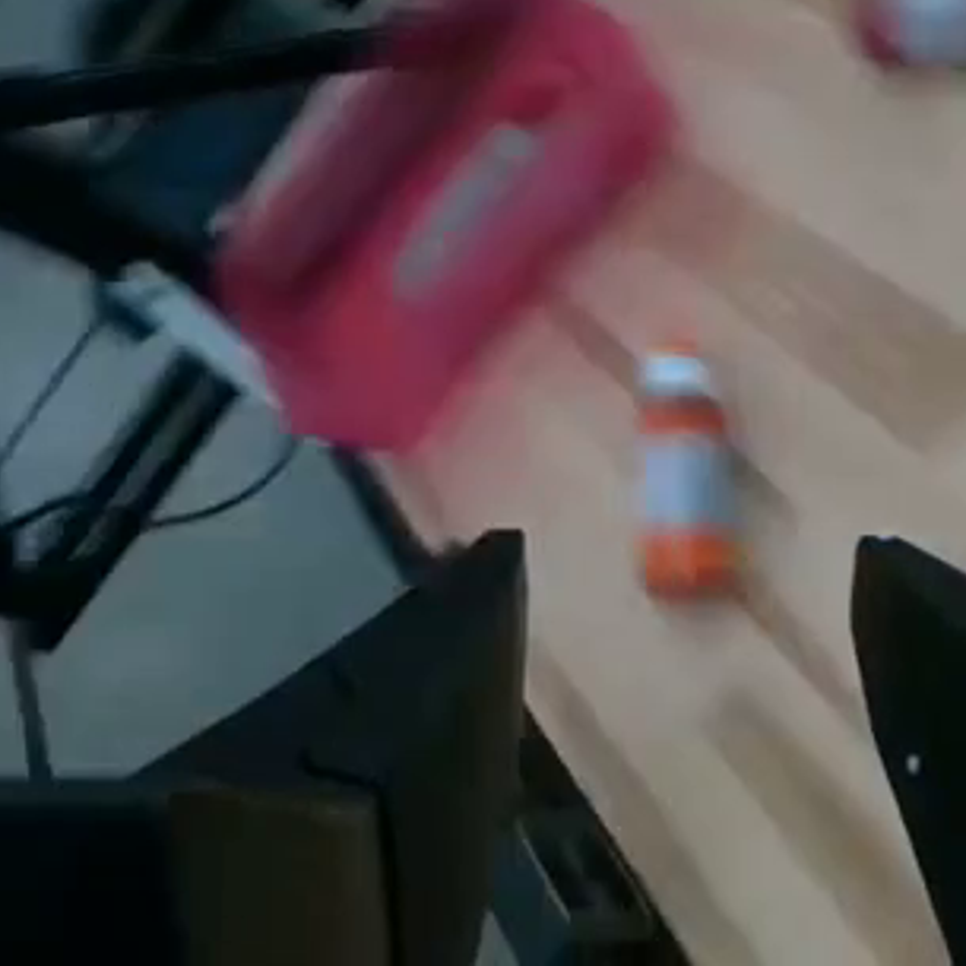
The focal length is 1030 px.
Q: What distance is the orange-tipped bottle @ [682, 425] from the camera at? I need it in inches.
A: 16.0 inches.
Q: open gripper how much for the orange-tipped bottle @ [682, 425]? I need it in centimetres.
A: 3.4 centimetres.
